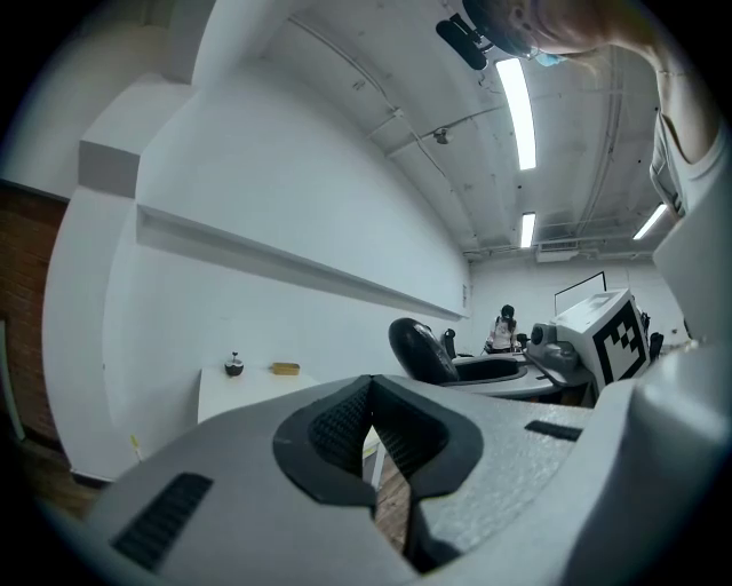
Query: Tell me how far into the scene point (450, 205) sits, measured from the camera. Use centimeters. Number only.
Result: 270.8
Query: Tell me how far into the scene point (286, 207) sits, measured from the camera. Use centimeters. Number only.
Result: 99.2
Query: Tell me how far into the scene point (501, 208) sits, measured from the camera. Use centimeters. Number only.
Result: 267.9
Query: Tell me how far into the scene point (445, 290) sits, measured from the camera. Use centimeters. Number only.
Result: 297.7
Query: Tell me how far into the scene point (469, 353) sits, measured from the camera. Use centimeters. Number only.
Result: 430.5
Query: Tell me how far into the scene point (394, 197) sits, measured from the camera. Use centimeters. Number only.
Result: 193.1
